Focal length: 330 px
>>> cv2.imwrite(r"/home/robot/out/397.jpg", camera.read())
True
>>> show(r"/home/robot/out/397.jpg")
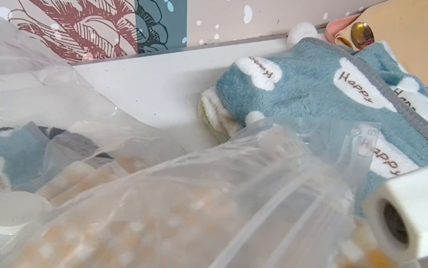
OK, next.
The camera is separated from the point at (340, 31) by sixty-five centimetres.
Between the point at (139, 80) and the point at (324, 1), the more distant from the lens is the point at (324, 1).
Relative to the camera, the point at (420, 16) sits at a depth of seventy-one centimetres.
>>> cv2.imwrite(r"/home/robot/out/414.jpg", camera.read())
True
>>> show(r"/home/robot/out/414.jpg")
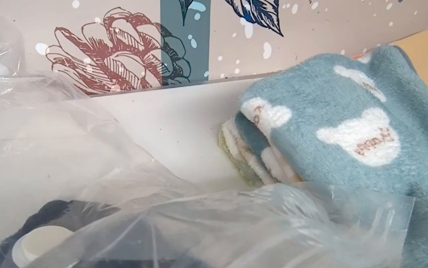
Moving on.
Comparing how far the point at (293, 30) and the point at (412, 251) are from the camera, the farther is the point at (293, 30).
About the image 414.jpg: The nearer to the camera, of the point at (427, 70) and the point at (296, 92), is the point at (296, 92).
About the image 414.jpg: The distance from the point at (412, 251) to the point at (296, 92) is seventeen centimetres.
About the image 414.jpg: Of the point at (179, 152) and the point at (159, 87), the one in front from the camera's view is the point at (179, 152).
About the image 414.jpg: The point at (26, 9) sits forty-seven centimetres from the camera.
